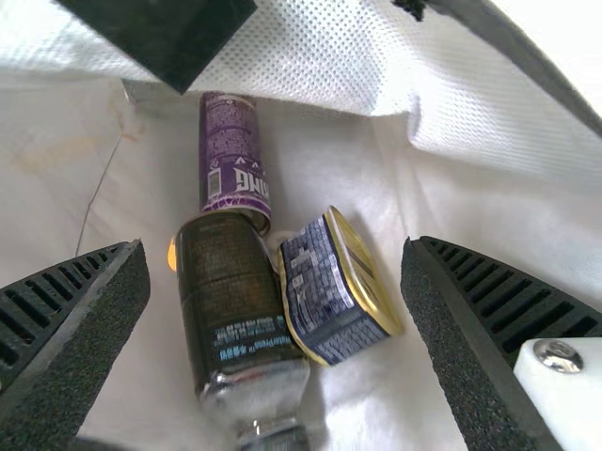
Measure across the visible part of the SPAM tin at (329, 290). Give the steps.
Physical size ≈ 8.6 cm
Endpoints: (299, 233), (360, 350)
Apparent size = √((360 - 299)² + (350 - 233)²) = 132 px
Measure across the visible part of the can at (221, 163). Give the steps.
Physical size ≈ 5.3 cm
Endpoints: (198, 163), (261, 163)
Apparent size = 261 - 198 = 63 px
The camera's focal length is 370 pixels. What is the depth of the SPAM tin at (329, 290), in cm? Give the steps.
Depth = focal length × physical size / apparent size = 370 × 8.6 / 132 = 24.1 cm
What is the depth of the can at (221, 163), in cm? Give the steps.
Depth = focal length × physical size / apparent size = 370 × 5.3 / 63 = 31.1 cm
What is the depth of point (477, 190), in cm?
33.2
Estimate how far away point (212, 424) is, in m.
0.237
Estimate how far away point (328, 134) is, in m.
0.378
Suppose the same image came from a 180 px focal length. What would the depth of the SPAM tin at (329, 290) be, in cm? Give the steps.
Depth = focal length × physical size / apparent size = 180 × 8.6 / 132 = 11.7 cm
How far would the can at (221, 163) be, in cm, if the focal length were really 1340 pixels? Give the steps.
Depth = focal length × physical size / apparent size = 1340 × 5.3 / 63 = 112.7 cm
